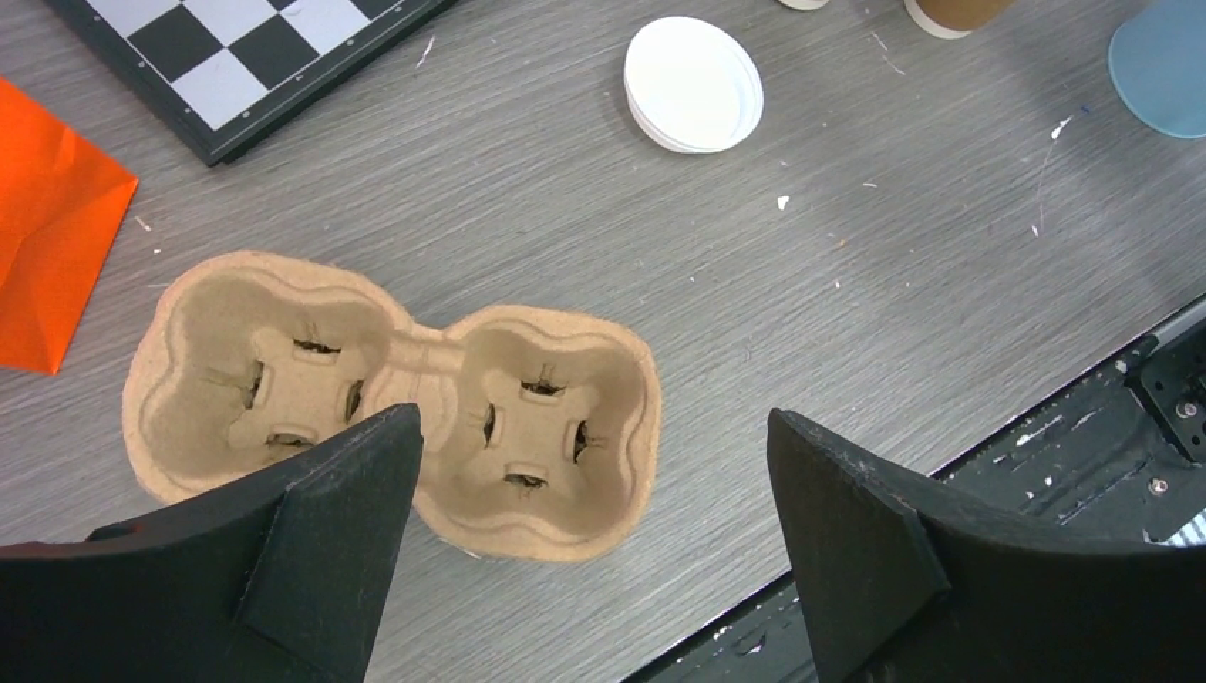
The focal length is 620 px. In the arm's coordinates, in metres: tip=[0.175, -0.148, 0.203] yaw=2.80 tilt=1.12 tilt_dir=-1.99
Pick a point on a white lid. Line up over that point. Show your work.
White lid: at (693, 84)
Spot straight below the gripper: (546, 458)
Error right in the image ≈ 0.090 m
Error up in the image ≈ 0.238 m
Image right, in the arm's axes = (cos(yaw), sin(yaw)) = (cos(2.80), sin(2.80)) = (-0.942, 0.335)
Image up, in the arm's axes = (-sin(yaw), cos(yaw)) = (-0.335, -0.942)
Move = error right * image right + error up * image up = 0.090 * (-0.942, 0.335) + 0.238 * (-0.335, -0.942) = (-0.165, -0.194) m
Goal = tip + move = (0.175, -0.148) + (-0.165, -0.194) = (0.010, -0.342) m
Distance to move = sqrt((-0.165)^2 + (-0.194)^2) = 0.255 m
Lined up before the move (within 0.02 m)? 0.255 >= 0.02, so no
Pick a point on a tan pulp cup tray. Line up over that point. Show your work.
Tan pulp cup tray: at (282, 349)
Spot straight below the gripper: (546, 458)
Error right in the image ≈ -0.126 m
Error up in the image ≈ 0.049 m
Image right, in the arm's axes = (cos(yaw), sin(yaw)) = (cos(2.80), sin(2.80)) = (-0.942, 0.335)
Image up, in the arm's axes = (-sin(yaw), cos(yaw)) = (-0.335, -0.942)
Move = error right * image right + error up * image up = -0.126 * (-0.942, 0.335) + 0.049 * (-0.335, -0.942) = (0.102, -0.088) m
Goal = tip + move = (0.175, -0.148) + (0.102, -0.088) = (0.277, -0.236) m
Distance to move = sqrt(0.102^2 + (-0.088)^2) = 0.135 m
Lined up before the move (within 0.02 m)? 0.135 >= 0.02, so no
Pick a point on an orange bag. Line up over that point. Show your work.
Orange bag: at (64, 185)
Spot straight below the gripper: (546, 458)
Error right in the image ≈ -0.227 m
Error up in the image ≈ 0.122 m
Image right, in the arm's axes = (cos(yaw), sin(yaw)) = (cos(2.80), sin(2.80)) = (-0.942, 0.335)
Image up, in the arm's axes = (-sin(yaw), cos(yaw)) = (-0.335, -0.942)
Move = error right * image right + error up * image up = -0.227 * (-0.942, 0.335) + 0.122 * (-0.335, -0.942) = (0.173, -0.191) m
Goal = tip + move = (0.175, -0.148) + (0.173, -0.191) = (0.348, -0.339) m
Distance to move = sqrt(0.173^2 + (-0.191)^2) = 0.258 m
Lined up before the move (within 0.02 m)? 0.258 >= 0.02, so no
